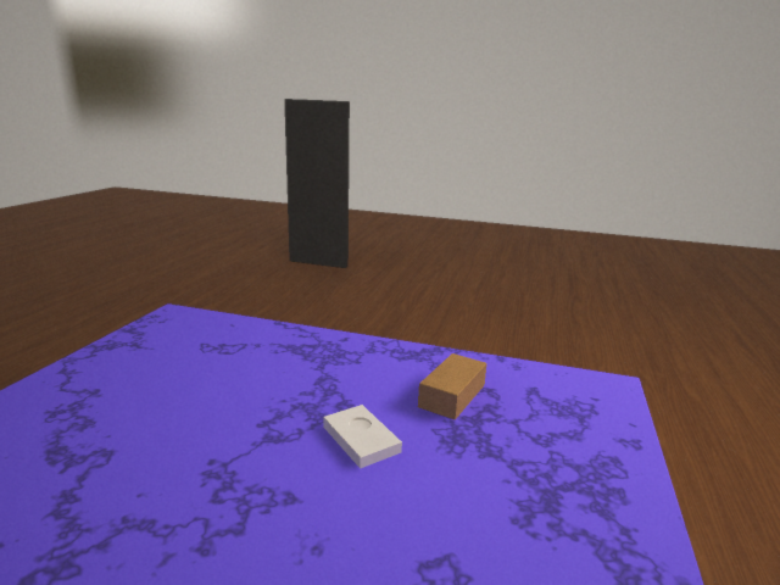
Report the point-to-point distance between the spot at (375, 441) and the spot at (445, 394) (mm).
96
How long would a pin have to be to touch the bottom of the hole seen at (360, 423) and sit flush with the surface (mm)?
3
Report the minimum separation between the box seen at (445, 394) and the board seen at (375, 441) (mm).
59
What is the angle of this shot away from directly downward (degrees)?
70
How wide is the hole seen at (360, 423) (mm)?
23
